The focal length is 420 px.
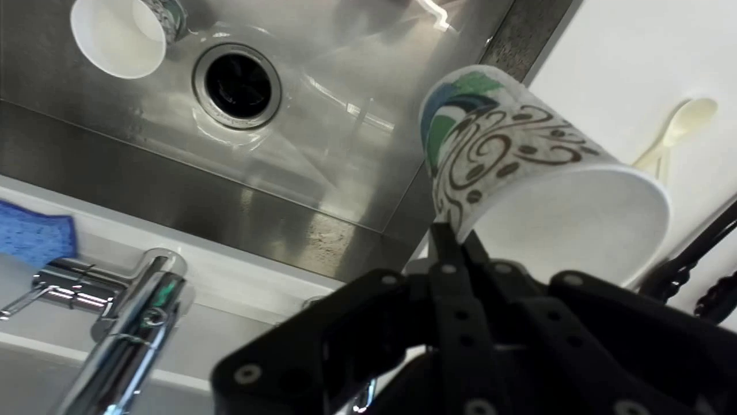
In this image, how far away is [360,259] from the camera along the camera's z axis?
2.064ft

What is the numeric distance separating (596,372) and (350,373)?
59 mm

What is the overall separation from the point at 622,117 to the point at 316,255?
402mm

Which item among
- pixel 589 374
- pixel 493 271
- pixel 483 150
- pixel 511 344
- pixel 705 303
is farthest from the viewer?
pixel 705 303

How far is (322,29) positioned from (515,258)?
451 millimetres

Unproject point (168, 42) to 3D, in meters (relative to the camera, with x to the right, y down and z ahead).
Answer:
(-0.216, -0.177, 0.449)

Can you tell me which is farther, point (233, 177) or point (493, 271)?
point (233, 177)

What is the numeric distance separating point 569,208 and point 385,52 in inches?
17.36

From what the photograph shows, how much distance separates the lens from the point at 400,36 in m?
0.556

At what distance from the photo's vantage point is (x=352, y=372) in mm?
112

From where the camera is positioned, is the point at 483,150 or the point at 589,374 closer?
the point at 589,374

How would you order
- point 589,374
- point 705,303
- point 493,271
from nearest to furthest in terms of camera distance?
point 589,374 → point 493,271 → point 705,303

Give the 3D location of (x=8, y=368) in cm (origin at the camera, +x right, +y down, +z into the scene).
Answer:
(-34.2, 15.0, 39.9)

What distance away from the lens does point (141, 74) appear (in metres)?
0.452

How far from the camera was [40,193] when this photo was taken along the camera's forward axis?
465 millimetres

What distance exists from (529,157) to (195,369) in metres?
0.464

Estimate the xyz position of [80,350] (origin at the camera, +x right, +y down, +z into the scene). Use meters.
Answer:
(-0.296, 0.143, 0.429)

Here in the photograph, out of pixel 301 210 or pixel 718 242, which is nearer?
pixel 718 242

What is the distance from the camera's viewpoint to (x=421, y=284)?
0.127m

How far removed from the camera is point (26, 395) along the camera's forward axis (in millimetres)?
389

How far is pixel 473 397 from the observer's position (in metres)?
0.071

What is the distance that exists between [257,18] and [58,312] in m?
0.411

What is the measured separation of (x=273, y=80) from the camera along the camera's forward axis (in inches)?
22.99
